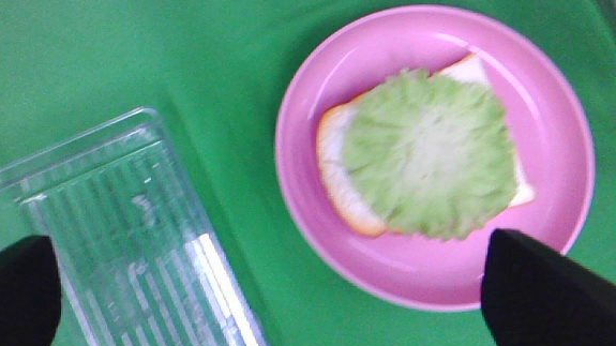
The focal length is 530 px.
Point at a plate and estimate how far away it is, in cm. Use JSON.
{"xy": [412, 271], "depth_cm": 36.8}
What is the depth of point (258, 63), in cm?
39.5
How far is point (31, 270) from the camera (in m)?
0.106
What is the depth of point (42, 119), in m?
0.395
